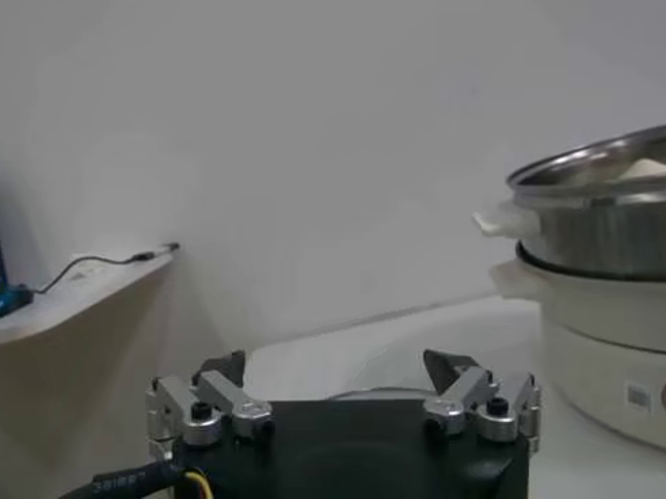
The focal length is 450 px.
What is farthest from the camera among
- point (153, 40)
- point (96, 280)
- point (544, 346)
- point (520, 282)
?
point (153, 40)

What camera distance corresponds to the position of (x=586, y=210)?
0.332 m

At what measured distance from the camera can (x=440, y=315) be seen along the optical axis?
72.5 cm

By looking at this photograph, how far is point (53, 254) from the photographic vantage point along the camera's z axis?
81.6cm

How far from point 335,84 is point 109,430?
799 millimetres

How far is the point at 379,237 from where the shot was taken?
2.470 ft

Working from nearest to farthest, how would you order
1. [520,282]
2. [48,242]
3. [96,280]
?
[520,282] → [96,280] → [48,242]

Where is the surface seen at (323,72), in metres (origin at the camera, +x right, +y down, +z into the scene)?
(-0.016, -0.278, 0.703)

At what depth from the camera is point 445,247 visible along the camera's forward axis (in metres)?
0.746

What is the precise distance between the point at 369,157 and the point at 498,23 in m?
0.267

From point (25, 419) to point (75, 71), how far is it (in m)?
0.708

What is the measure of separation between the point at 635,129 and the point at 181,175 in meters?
0.719

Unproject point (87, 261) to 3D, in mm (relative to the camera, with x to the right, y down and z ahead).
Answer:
(-435, 20, 766)

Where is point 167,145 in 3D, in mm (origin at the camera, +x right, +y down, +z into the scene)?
(-285, -178, 752)

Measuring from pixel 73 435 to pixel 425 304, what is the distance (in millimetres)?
764

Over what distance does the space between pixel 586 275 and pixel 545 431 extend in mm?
160

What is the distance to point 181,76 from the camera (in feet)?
2.379

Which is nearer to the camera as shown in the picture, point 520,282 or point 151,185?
point 520,282

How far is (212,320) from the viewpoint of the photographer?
81.3 centimetres

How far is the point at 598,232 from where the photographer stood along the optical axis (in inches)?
12.97

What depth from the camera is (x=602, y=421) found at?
0.382 meters

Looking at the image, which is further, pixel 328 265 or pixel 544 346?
pixel 328 265

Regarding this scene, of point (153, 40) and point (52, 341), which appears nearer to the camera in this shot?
point (153, 40)
